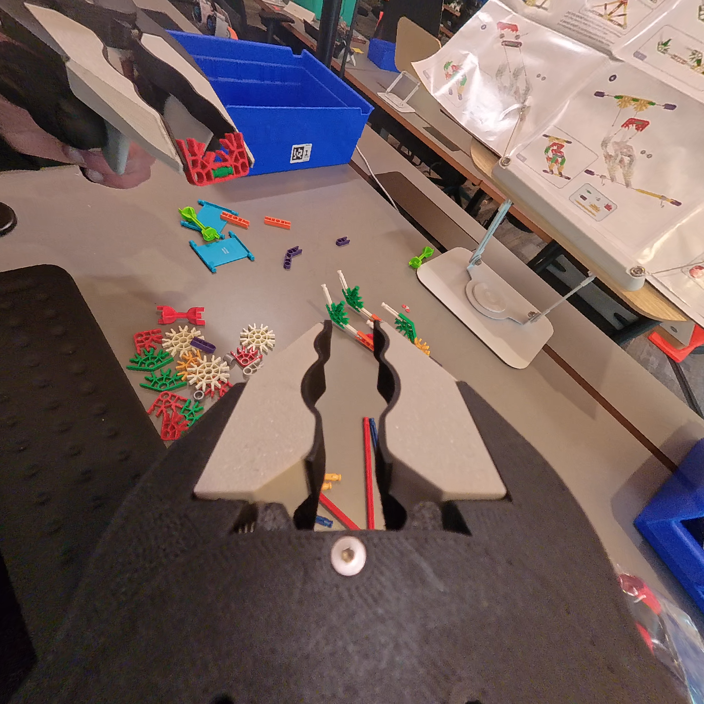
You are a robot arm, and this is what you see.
1. Could you check which is nearer to the camera, the surface at (x=317, y=609) or the white stand at (x=491, y=304)?
surface at (x=317, y=609)
2. which one is more distant the surface at (x=652, y=643) or the blue bin at (x=289, y=114)
blue bin at (x=289, y=114)
3. Need the closer of the surface at (x=90, y=405) and the surface at (x=234, y=55) to the camera.
surface at (x=90, y=405)
4. Which is the closer of the two, the surface at (x=410, y=495) or the surface at (x=358, y=452)?
surface at (x=410, y=495)
5. From the blue bin at (x=289, y=114), how far is the surface at (x=410, y=495), in centimeters? A rough figure will do. Digits only.
54
6. Judging from the image, how far is the white stand at (x=491, y=304) from the surface at (x=358, y=452), in centimeters? A rough figure will do. Digits only.
33
7. Work out how far the surface at (x=615, y=98) is from the camera's viewpoint. In centimeters, please. A rough figure will do. Digits only.
33
